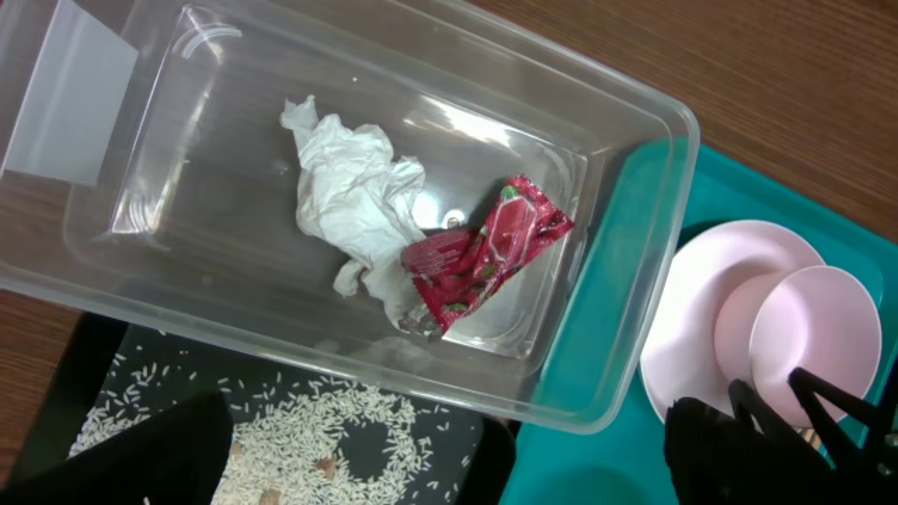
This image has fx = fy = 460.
- How far to go forward till I'm level with the white tissue at <357, 191>?
- Around 0.180 metres.
- After a 0.4 metres push forward along its pointing axis, is the end effector still shy of the red wrapper at <463, 261>? (Y/N)
- N.
- Is the closest approach of the TCP's axis to the white tissue at <357, 191> within 0.04 metres? (Y/N)
- N.
- Is the gripper pointing at the red wrapper at <463, 261> tightly enough, meaning within 0.04 metres? (Y/N)
- N.
